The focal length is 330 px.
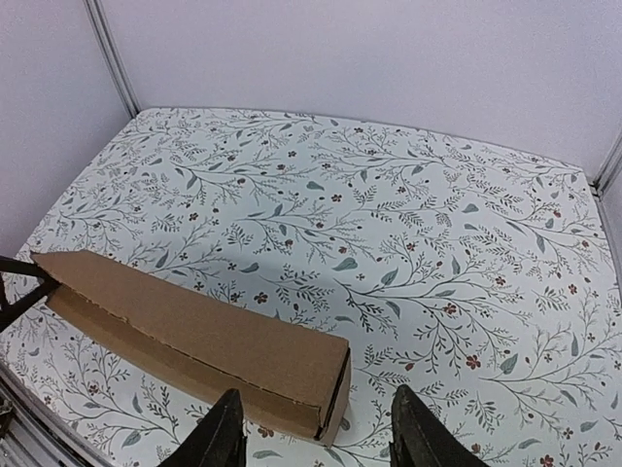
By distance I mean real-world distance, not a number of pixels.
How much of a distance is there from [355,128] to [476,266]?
36.3cm

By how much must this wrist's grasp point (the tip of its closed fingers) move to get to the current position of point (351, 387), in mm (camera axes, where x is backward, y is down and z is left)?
(-247, 121, -42)

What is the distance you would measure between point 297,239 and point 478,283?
0.262 meters

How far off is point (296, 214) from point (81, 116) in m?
0.636

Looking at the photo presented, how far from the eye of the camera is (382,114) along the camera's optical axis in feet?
2.087

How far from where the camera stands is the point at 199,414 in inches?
12.92

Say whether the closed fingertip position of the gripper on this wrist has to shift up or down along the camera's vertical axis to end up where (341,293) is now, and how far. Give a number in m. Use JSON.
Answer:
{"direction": "down", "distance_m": 0.026}

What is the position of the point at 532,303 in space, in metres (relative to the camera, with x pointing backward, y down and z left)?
(-0.377, 0.098, -0.300)

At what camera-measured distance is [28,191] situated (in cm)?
55.6

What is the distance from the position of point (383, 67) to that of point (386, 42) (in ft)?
0.171

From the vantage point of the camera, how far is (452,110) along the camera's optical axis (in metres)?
0.574

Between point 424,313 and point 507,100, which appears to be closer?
point 424,313

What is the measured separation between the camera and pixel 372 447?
11.66 inches

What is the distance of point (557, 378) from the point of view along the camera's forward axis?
0.307 m

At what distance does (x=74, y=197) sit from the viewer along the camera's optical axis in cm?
59.7

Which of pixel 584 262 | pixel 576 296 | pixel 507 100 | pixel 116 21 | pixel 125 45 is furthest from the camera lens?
pixel 125 45

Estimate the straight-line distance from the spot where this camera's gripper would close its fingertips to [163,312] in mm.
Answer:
148

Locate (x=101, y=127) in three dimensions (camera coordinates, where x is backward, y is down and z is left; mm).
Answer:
(-733, -276, 562)

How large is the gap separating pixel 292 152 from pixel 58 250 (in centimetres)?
49.3

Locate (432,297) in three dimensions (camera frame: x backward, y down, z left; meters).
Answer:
(-0.401, 0.084, -0.155)

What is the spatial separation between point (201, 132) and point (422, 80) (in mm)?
471

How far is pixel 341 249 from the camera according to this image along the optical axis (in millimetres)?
461

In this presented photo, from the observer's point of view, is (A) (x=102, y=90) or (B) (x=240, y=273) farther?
(A) (x=102, y=90)

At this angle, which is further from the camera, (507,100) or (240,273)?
(507,100)

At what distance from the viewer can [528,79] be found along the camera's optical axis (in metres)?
0.463

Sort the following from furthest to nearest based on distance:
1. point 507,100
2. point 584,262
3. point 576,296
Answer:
point 507,100, point 584,262, point 576,296

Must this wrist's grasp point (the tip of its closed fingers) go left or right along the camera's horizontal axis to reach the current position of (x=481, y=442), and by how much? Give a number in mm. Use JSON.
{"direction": "right", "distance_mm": 185}
